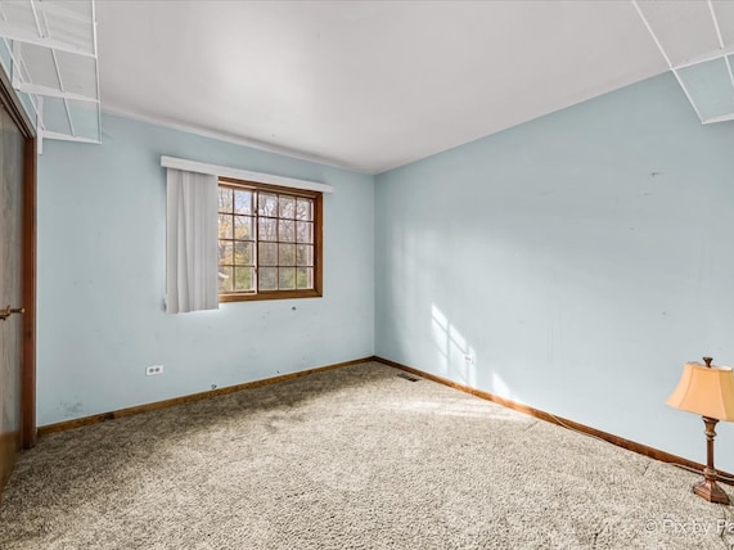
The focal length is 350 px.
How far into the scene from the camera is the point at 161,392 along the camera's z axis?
10.2ft

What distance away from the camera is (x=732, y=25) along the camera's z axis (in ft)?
4.42

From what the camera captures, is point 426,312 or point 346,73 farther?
point 426,312

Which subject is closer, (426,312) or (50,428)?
(50,428)

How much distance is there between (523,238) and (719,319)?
1.35 meters

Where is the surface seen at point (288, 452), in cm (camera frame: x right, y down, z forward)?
(-51, 117, 230)

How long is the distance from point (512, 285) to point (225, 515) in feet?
8.51

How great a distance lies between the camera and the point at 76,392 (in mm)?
2759

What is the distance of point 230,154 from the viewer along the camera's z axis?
3499 millimetres

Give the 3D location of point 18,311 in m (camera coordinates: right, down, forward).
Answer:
(-1.88, 0.20, 1.96)

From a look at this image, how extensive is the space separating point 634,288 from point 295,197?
3.32 metres

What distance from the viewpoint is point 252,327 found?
3.64 metres

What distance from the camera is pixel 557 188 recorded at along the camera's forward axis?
8.80 feet

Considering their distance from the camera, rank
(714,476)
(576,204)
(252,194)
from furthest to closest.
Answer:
(252,194), (576,204), (714,476)

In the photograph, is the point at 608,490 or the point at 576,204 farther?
the point at 576,204

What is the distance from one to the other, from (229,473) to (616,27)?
3279 mm

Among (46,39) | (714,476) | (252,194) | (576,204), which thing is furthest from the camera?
(252,194)

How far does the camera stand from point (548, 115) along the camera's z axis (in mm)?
2731

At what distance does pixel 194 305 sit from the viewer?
10.6ft

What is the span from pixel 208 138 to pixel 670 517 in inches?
169

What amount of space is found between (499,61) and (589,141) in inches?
39.0

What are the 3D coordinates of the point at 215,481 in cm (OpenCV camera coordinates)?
(-86, 117, 200)

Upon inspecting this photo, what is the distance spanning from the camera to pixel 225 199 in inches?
140
